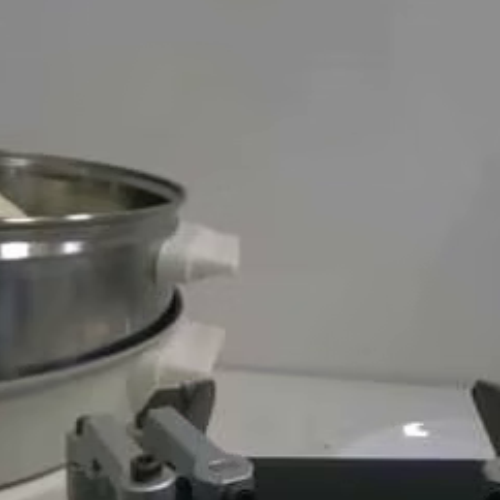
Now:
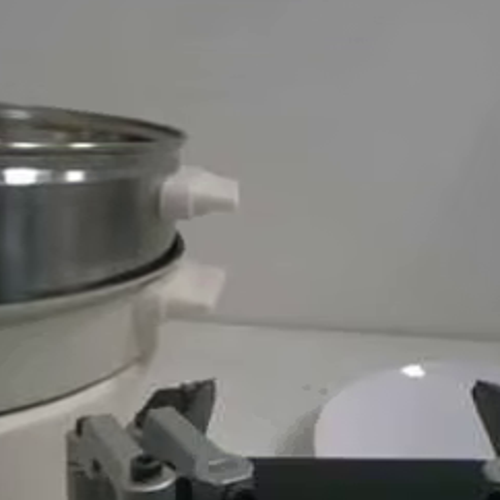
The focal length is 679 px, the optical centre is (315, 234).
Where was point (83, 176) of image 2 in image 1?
[79, 248]
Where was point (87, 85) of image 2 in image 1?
[92, 129]
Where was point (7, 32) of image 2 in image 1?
[13, 74]
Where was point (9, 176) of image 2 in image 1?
[2, 251]
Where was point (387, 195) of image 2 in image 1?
[393, 242]
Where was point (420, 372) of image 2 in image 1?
[424, 433]
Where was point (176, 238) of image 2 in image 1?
[174, 298]
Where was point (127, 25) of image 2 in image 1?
[133, 70]
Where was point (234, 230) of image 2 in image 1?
[237, 276]
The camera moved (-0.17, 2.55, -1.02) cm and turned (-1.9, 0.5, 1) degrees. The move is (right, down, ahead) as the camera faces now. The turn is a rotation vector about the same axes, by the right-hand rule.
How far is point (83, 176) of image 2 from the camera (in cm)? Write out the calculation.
Match in image 1: (79, 248)
Lens distortion: small
With the camera's turn undone = (79, 248) rotated by (1.9, -0.5, -1) degrees = (72, 230)
Shift in y = 230 - 176 = 54 px
Pixels from centre = 230 - 234 = -4 px
Depth = (focal length * move down - pixels from centre * move ahead) / shift = (679 * 2.55 - (-4) * (-1.02)) / 54 = (1731.45 - 4.08) / 54 = 1727.37 / 54 = 32.0 cm
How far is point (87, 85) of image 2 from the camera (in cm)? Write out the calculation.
Match in image 1: (92, 129)
Lens distortion: small
With the camera's turn undone = (92, 129) rotated by (1.9, -0.5, -1) degrees = (82, 109)
Shift in y = 109 - 85 = 24 px
Pixels from centre = 109 - 234 = -125 px
Depth = (focal length * move down - pixels from centre * move ahead) / shift = (679 * 2.55 - (-125) * (-1.02)) / 24 = (1731.45 - 127.5) / 24 = 1603.95 / 24 = 66.8 cm
